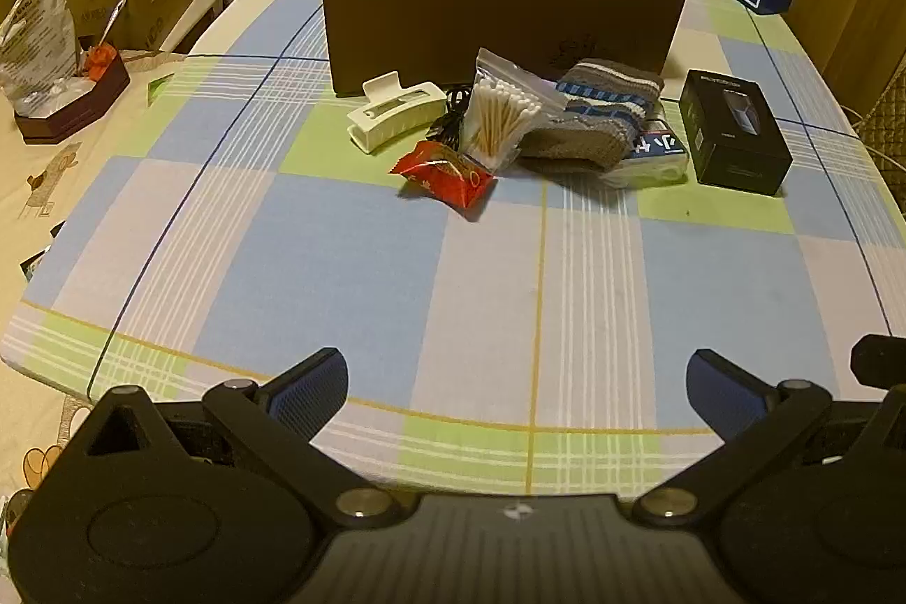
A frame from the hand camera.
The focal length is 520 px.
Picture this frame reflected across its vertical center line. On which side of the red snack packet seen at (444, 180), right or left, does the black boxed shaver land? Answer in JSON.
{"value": "left"}
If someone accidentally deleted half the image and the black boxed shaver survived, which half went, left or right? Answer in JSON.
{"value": "left"}
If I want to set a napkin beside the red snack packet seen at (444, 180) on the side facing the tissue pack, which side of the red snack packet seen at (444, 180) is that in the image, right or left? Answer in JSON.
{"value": "right"}
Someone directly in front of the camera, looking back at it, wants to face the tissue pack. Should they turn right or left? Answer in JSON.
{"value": "left"}
